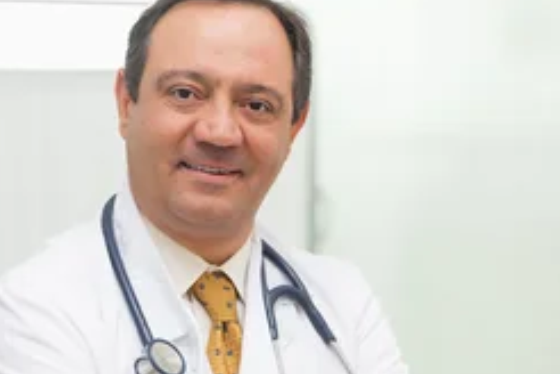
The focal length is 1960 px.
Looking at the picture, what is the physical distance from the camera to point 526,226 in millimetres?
4303

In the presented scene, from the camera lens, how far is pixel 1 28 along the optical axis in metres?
3.58

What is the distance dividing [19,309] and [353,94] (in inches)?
120

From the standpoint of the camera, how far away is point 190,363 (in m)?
1.88

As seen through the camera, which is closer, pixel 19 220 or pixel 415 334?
pixel 19 220

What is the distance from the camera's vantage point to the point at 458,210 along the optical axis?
4542 mm

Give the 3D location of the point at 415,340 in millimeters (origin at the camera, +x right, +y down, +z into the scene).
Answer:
(326, 370, 4692)

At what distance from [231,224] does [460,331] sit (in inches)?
105

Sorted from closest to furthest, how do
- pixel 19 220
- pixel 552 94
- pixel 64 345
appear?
1. pixel 64 345
2. pixel 19 220
3. pixel 552 94

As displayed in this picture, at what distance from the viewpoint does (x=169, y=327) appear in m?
1.90

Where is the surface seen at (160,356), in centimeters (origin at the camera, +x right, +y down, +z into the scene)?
(-11, 16, 185)

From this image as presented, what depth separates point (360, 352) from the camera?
206cm

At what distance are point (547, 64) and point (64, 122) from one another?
1.30 m

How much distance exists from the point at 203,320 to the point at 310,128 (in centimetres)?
185

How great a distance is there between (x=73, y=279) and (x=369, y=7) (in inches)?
119

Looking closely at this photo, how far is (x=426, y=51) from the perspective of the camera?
462 cm

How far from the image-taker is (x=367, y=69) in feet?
15.8

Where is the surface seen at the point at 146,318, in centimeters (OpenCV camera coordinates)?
(-13, 13, 189)

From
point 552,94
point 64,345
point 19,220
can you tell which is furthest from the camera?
point 552,94

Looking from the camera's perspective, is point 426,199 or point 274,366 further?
point 426,199

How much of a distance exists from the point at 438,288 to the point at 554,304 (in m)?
0.46

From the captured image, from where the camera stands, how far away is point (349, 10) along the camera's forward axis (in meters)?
4.90

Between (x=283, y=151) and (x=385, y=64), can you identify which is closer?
(x=283, y=151)
